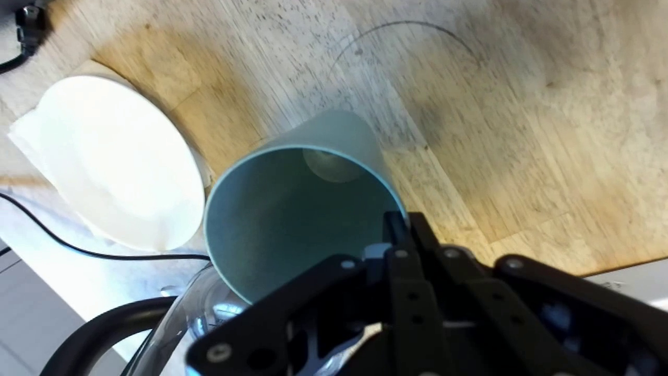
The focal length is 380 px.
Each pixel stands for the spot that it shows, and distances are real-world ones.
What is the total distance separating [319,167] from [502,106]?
14.1 cm

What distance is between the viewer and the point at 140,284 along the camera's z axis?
1.438 feet

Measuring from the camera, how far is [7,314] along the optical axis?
1.061m

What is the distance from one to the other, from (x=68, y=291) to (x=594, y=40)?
589 mm

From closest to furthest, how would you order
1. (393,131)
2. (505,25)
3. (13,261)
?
(505,25) < (393,131) < (13,261)

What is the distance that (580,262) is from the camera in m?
0.306

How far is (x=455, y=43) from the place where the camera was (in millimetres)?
261

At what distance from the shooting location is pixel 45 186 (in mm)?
400

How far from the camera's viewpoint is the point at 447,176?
0.990ft

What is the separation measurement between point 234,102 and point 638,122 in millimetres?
294

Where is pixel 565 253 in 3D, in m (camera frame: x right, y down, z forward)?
(0.182, 0.050, 0.305)

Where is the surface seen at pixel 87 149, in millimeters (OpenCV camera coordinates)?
(-232, -38, 356)

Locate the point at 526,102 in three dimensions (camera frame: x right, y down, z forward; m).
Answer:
(0.131, -0.061, 0.266)

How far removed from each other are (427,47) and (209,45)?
0.550 feet

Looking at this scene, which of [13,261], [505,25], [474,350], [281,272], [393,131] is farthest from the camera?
[13,261]

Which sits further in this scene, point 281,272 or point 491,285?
point 281,272

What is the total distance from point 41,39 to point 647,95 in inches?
18.53

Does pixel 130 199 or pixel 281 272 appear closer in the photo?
pixel 281 272

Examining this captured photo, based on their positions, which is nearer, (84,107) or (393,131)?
(393,131)

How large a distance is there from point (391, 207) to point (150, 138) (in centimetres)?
22.5

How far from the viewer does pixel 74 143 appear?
0.355 metres

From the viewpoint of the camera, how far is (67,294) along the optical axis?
477mm

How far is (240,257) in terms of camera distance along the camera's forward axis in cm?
18.5
